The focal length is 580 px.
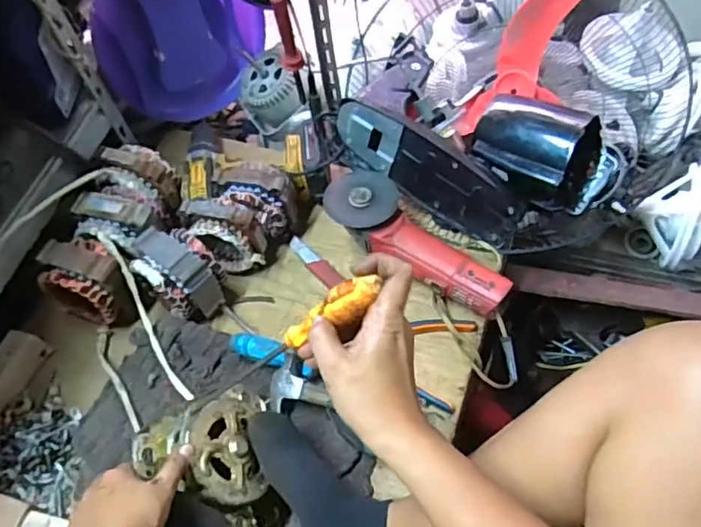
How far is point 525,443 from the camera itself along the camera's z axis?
0.395m

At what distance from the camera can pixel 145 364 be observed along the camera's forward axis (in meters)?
0.764

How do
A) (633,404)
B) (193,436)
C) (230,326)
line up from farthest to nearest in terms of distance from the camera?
(230,326) > (193,436) > (633,404)

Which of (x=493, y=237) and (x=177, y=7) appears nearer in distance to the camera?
(x=493, y=237)

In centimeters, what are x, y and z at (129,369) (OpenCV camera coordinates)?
(-28.0, 13.8, 76.4)

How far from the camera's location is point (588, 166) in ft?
2.526

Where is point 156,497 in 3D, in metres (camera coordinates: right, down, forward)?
(-0.161, 0.198, 0.489)

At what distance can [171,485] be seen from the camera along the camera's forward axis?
0.507m

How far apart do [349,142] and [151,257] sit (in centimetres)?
31.0

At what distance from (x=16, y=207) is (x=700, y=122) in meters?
1.027

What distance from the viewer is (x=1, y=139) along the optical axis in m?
0.857

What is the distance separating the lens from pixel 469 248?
801mm

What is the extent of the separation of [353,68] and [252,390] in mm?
513

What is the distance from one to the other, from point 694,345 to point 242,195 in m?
0.611

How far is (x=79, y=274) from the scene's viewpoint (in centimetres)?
76.2

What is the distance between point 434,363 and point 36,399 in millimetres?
512

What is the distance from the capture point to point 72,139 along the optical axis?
903 mm

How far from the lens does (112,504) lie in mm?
475

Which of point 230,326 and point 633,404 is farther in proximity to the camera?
point 230,326

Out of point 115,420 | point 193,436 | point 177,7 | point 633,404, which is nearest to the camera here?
point 633,404

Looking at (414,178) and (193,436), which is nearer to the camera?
(193,436)

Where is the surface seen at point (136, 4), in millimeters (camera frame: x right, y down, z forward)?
(-306, -372, 920)

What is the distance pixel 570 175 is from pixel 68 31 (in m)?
0.718
